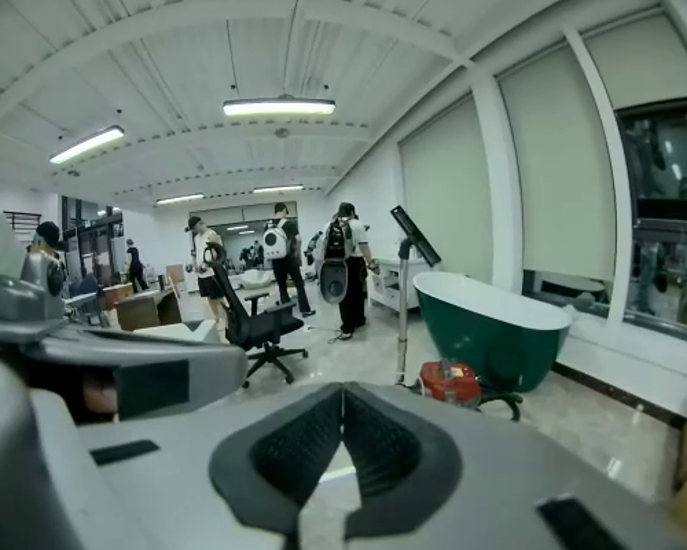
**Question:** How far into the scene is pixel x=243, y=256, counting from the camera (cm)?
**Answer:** 502.2

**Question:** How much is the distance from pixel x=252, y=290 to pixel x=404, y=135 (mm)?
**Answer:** 4900

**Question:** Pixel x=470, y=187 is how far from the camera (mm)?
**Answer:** 1917

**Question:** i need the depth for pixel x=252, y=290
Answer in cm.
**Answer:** 526.5

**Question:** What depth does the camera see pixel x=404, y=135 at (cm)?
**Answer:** 268.9

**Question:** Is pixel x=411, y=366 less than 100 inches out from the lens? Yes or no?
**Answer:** yes

